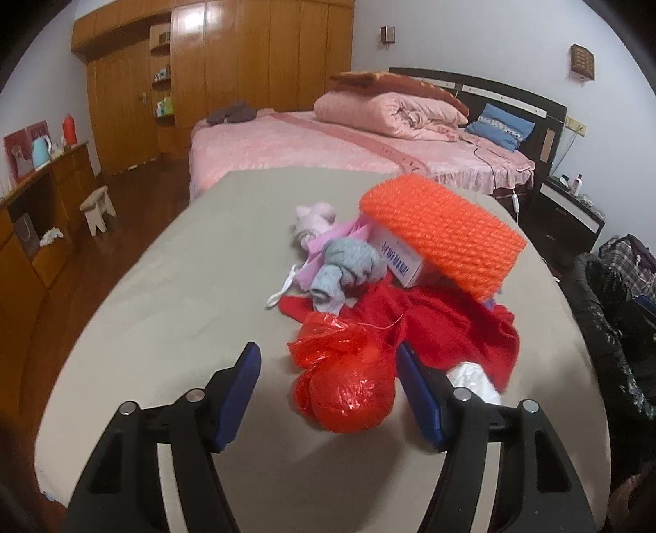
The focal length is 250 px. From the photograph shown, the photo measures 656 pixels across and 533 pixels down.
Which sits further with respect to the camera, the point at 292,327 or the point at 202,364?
the point at 292,327

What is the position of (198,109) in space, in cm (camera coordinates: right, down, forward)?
(-147.3, -193.1, 209.1)

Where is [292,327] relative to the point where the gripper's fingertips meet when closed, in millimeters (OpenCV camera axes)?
(-27, 2, 59)

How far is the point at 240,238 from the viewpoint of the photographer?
273mm

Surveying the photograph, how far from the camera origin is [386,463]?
11.8 cm

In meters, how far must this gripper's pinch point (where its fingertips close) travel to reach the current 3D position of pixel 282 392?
0.053

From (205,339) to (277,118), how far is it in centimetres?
167.5

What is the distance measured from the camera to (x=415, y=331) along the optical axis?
0.520 ft

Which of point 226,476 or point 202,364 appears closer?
point 226,476

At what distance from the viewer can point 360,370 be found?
12.4cm

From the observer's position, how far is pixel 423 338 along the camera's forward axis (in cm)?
15.6

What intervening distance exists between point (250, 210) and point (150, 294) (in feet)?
0.566

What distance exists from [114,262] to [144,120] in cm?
243.3

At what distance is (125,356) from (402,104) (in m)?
1.240

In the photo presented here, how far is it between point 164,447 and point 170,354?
2.94 inches

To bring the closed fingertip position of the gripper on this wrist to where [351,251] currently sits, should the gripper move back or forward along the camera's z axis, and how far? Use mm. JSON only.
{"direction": "forward", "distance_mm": 47}

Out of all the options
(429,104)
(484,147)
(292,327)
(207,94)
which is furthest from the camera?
(207,94)

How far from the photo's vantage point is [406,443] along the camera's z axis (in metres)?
0.126

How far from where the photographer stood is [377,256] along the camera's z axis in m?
0.189

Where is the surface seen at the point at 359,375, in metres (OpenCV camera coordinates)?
(0.016, 0.050, 0.123)

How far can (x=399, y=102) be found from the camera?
0.885 meters

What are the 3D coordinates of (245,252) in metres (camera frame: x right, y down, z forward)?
(-0.087, -0.029, 0.255)

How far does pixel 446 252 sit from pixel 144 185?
272.7 cm

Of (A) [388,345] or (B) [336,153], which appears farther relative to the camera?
(B) [336,153]

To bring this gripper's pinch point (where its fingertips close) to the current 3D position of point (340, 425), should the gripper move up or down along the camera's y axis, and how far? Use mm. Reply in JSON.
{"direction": "down", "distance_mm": 40}

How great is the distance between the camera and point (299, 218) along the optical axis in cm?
25.5

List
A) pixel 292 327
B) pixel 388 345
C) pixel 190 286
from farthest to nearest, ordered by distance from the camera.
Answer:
pixel 190 286
pixel 292 327
pixel 388 345
